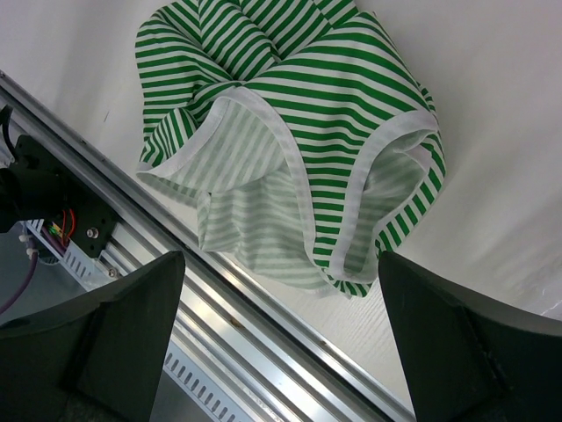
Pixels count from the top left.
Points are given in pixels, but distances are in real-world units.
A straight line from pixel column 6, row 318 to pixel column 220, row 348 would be 38.4cm long.
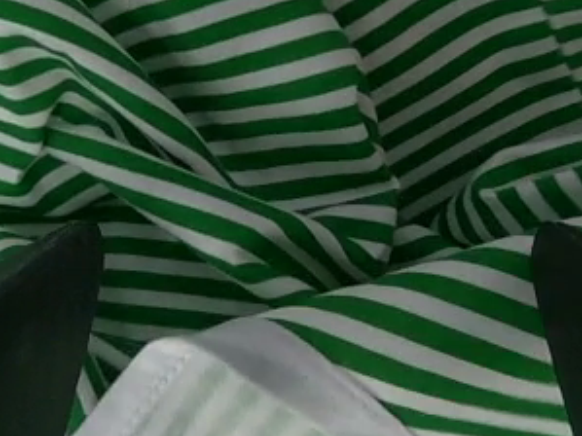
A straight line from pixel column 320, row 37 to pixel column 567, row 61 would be 6.5cm long.
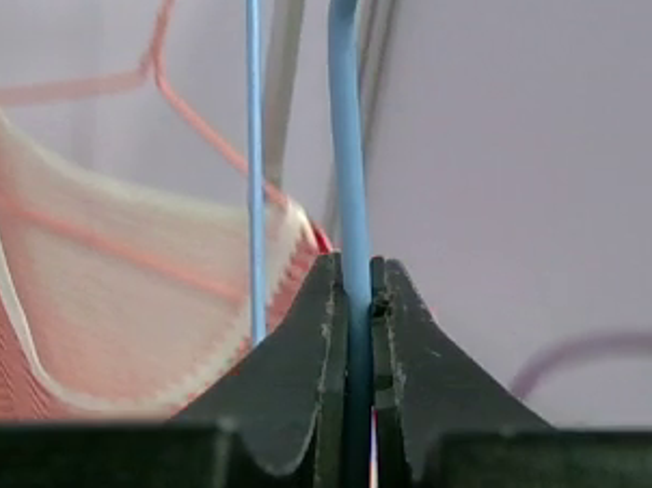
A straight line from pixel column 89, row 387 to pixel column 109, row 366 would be 1.7cm long.
